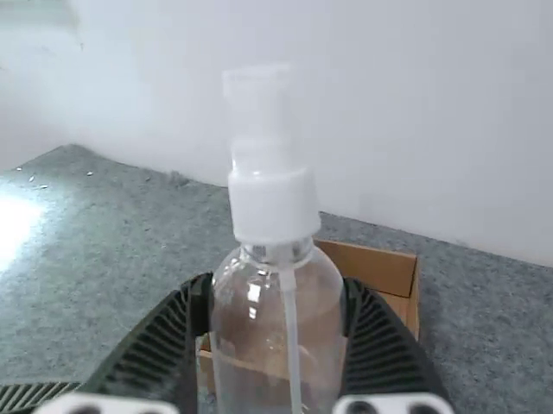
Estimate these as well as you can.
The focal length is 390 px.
For this image, is the spot at pixel (492, 203) less than 20 centimetres away from the camera? Return JSON. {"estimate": false}
Please estimate how far the spot at pixel (492, 203) lies from the spot at pixel (281, 147). Use cm. Return JSON. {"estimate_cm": 41.2}
Of the two, the spot at pixel (359, 29) and the spot at pixel (15, 108), which one is farther back? Return JSON. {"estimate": "spot at pixel (15, 108)"}
How far away from the viewer does the spot at pixel (270, 254) sit (cm)? Return JSON. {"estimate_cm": 10.2}
How far is the spot at pixel (359, 29) located from the spot at pixel (270, 254) (cm)? Return JSON. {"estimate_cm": 36.0}
In three-dimensional space, how far apart are the spot at pixel (500, 79) and the spot at pixel (496, 130) (cm)? Return JSON. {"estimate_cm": 5.0}
I wonder if the spot at pixel (500, 79) is further away from the camera than the spot at pixel (281, 147). Return JSON. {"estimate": true}
